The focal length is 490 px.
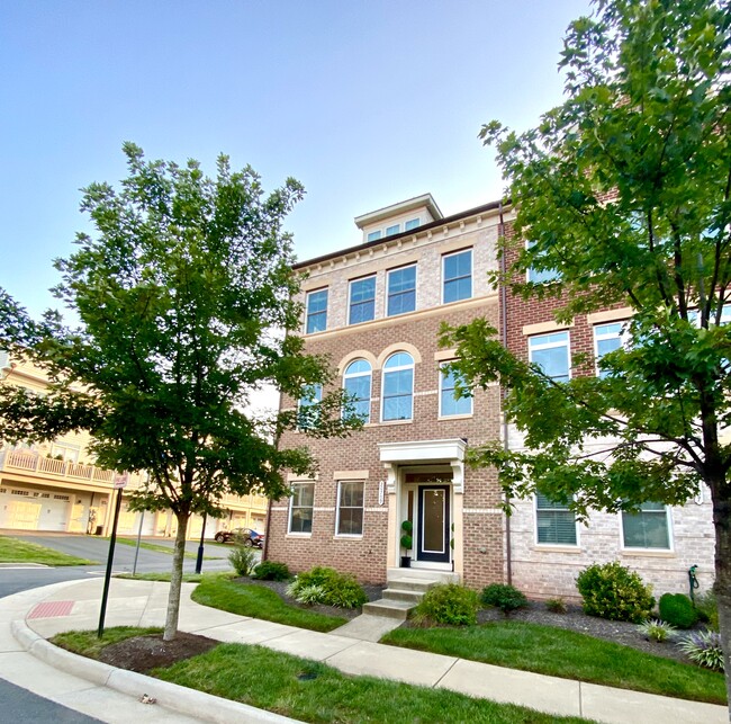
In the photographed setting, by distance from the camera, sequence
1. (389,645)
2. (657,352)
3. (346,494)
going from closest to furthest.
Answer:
(657,352) < (389,645) < (346,494)

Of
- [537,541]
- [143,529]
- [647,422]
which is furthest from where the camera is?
[143,529]

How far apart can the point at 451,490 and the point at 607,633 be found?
17.5ft

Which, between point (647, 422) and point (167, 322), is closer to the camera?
point (647, 422)

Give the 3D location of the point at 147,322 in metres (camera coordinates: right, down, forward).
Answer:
(-2.74, -0.50, 6.22)

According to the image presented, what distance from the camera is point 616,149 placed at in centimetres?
381

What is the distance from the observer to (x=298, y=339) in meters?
8.43

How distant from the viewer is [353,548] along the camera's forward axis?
44.8 ft

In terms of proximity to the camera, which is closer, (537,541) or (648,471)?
(648,471)

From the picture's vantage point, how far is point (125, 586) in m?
13.0

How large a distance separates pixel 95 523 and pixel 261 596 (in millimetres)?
29025

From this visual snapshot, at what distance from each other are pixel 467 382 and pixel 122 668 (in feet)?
18.2

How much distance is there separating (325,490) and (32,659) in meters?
8.58

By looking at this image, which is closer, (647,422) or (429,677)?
(647,422)

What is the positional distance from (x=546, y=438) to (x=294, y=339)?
4676 mm

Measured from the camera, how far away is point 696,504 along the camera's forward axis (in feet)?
32.7

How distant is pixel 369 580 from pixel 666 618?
6852 millimetres

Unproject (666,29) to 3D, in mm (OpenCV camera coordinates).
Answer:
(2395, -2641, 3930)

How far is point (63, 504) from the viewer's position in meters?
32.8

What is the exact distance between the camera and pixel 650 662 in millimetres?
6867

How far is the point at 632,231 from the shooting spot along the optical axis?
15.5 feet

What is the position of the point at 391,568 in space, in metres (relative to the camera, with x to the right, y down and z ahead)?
(0.68, 5.30, 12.70)

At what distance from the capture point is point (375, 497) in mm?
13742
